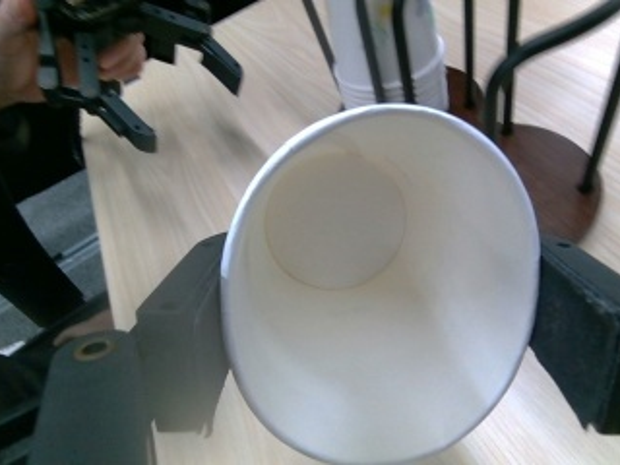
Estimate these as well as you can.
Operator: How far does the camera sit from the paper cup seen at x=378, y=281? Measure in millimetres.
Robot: 151 mm
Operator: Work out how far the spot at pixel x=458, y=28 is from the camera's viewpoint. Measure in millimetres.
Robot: 366 mm
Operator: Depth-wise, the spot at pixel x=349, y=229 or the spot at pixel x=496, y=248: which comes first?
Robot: The spot at pixel x=496, y=248
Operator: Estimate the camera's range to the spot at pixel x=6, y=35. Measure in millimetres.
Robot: 294 mm
